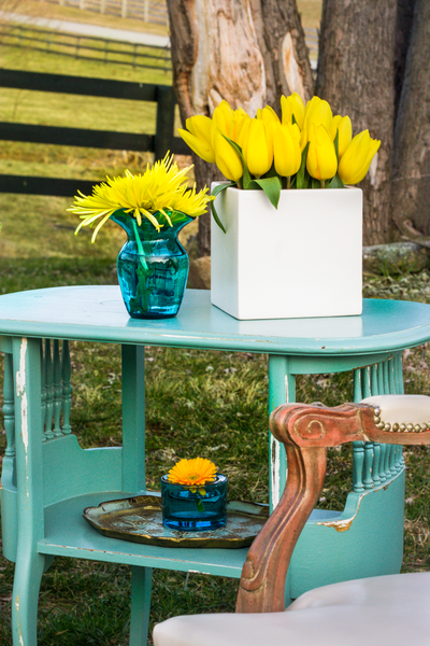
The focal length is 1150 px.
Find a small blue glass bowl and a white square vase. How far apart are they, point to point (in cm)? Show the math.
Small blue glass bowl: at (195, 505), depth ~ 161.8 cm
White square vase: at (288, 254), depth ~ 150.5 cm
Difference in the image plane ~ 36.9 cm
Depth difference = 161.8 - 150.5 = 11.3 cm
Distance = sqrt(difference in the image plane**2 + depth difference**2) = sqrt(36.9**2 + 11.3**2) = 38.6 cm
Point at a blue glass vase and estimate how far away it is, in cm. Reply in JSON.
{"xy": [152, 265], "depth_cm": 150.5}
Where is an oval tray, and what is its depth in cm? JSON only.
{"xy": [154, 532], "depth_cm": 158.4}
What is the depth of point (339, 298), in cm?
152.8
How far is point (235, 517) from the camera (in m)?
1.681
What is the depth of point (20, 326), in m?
1.497
